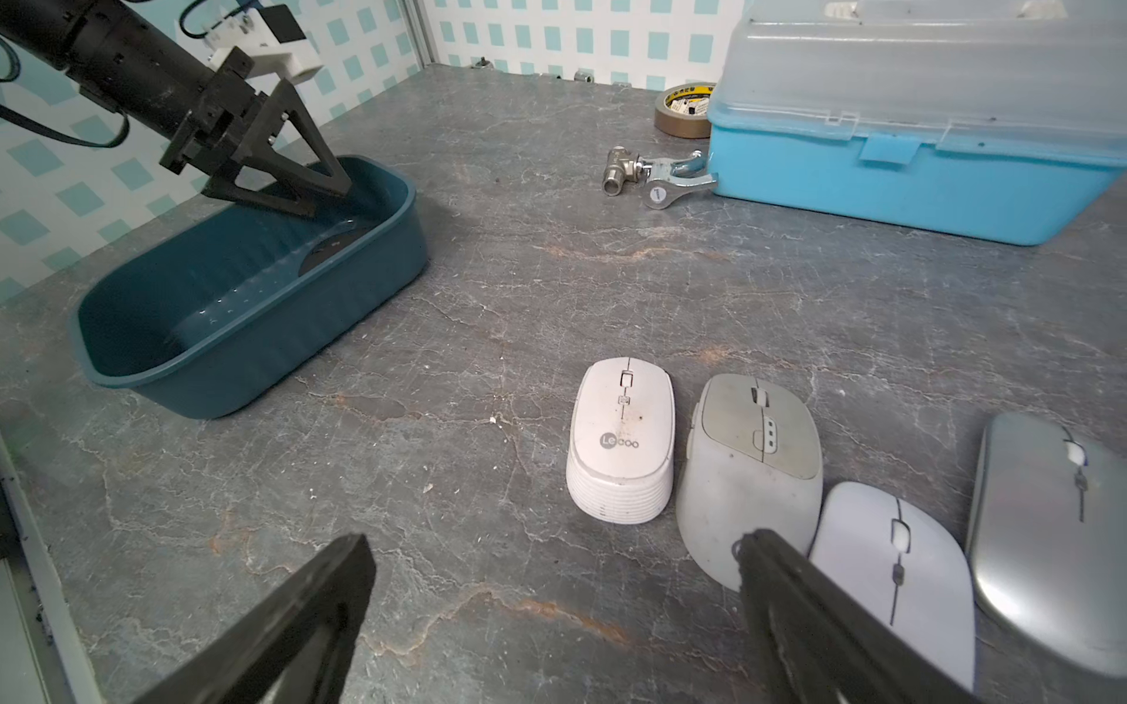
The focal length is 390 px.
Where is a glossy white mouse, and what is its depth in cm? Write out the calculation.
Pixel: (620, 446)
Opposite edges: (618, 522), (622, 357)
Apparent size = √((622 − 618)² + (522 − 357)²) = 165 px
Physical size ≈ 9.5 cm
Distance from the camera = focal length × physical size ÷ apparent size = 390 × 9.5 ÷ 165 = 22.5 cm
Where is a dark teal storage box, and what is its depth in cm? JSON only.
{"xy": [205, 318], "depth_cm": 36.5}
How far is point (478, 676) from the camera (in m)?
0.183
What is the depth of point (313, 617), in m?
0.079
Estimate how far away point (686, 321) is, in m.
0.298
